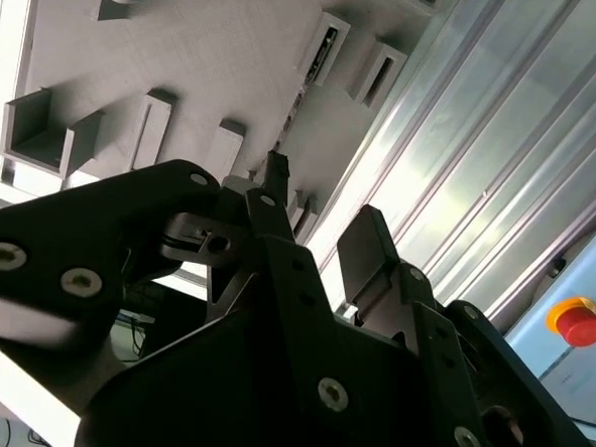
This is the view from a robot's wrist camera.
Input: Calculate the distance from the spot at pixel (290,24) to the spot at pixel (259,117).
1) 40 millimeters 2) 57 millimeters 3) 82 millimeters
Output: 2) 57 millimeters
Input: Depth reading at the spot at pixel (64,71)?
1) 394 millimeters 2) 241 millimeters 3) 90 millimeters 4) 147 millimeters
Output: 2) 241 millimeters
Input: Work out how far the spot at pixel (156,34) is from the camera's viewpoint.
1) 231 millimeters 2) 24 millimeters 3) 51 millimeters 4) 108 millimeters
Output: 1) 231 millimeters
